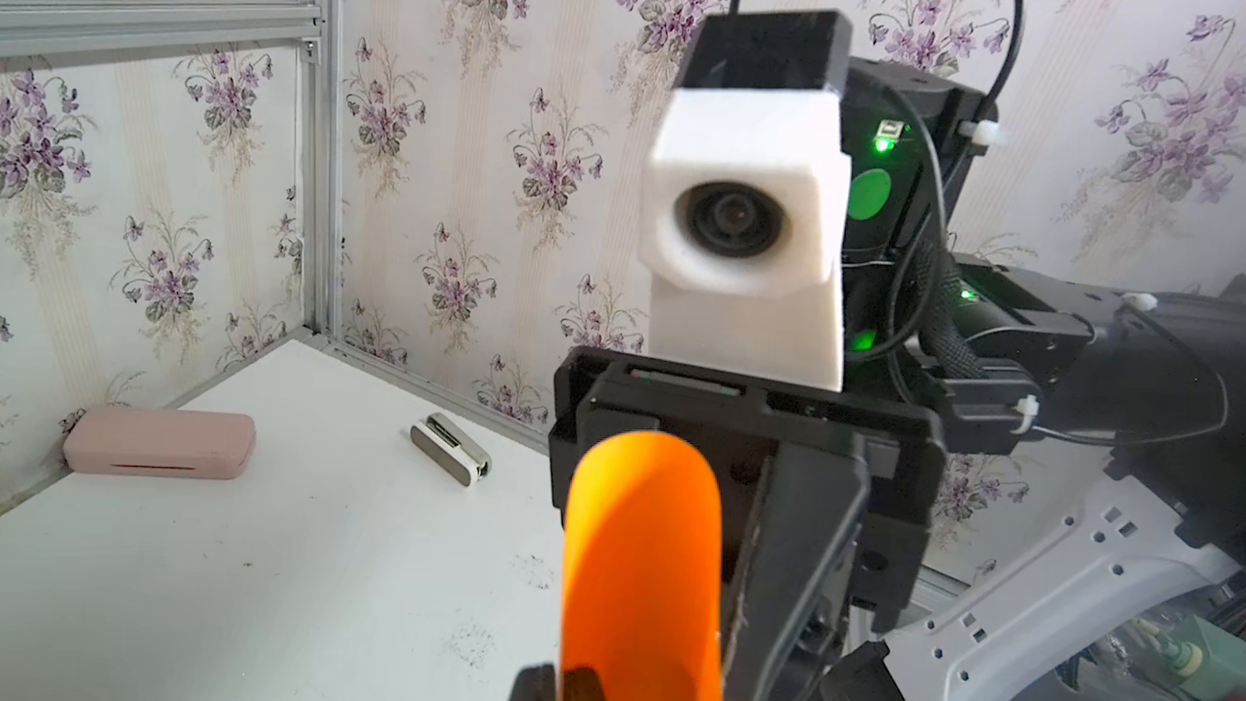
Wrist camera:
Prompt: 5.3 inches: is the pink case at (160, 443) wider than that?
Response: no

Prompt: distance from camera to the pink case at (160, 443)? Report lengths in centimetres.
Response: 62.9

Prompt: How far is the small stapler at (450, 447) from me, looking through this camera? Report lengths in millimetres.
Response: 716

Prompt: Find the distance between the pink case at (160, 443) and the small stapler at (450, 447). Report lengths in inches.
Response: 11.6

